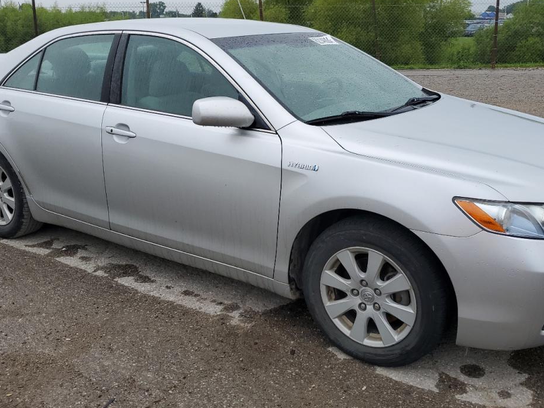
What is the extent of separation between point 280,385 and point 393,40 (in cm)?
1802

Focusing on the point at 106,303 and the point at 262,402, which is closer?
the point at 262,402

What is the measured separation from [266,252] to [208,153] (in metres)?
0.59

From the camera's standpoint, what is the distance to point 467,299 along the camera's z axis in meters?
2.73

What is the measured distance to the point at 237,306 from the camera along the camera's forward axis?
3.79 m

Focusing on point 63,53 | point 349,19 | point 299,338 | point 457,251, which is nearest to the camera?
point 457,251

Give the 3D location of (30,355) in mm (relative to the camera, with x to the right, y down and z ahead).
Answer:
(-1194, 752, 3303)

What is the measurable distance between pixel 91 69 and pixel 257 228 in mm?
1646

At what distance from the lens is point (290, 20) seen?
22.6 meters

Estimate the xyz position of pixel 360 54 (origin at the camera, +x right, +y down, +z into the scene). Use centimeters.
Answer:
(59, -99, 432)

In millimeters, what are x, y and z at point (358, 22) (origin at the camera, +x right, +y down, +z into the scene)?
(2587, -5467, 19571)

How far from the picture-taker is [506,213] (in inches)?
104

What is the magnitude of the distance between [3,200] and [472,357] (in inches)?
133

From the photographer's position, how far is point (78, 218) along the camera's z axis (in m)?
4.28

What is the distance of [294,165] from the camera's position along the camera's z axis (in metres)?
3.12

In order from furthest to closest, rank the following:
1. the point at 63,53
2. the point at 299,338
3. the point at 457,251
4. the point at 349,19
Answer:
the point at 349,19
the point at 63,53
the point at 299,338
the point at 457,251

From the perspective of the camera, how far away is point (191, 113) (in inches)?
141

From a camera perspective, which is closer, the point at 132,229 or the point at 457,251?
the point at 457,251

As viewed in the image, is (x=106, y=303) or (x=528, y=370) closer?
(x=528, y=370)

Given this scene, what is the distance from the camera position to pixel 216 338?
343 cm

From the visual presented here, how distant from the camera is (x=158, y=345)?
3.38 m

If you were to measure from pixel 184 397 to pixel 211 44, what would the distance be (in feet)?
6.13

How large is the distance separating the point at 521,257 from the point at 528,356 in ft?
2.75
